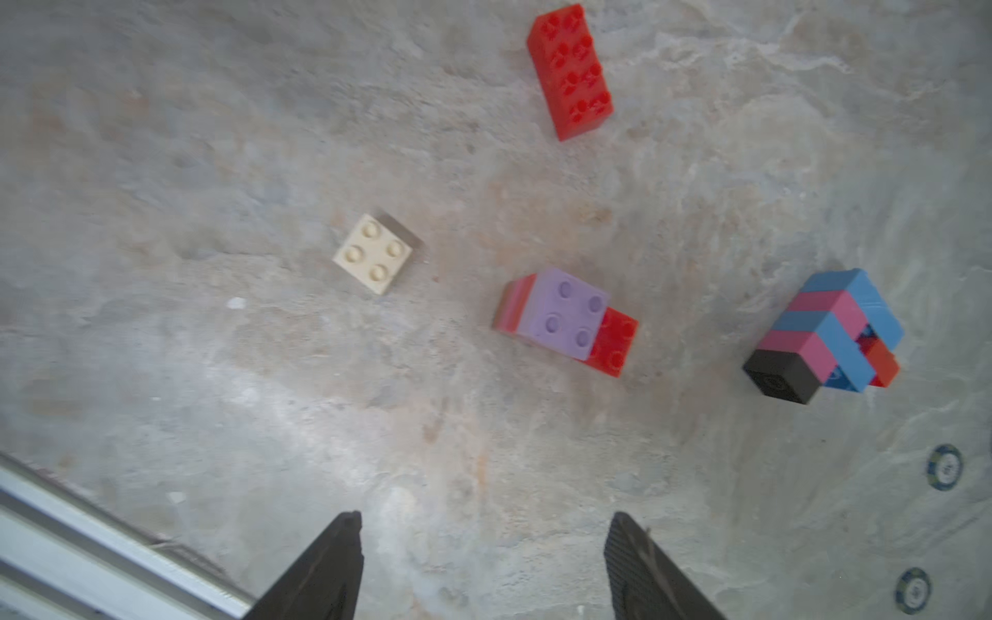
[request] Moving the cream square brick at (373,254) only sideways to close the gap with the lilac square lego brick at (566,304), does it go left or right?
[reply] right
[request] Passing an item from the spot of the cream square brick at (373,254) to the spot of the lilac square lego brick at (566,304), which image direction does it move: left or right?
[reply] right
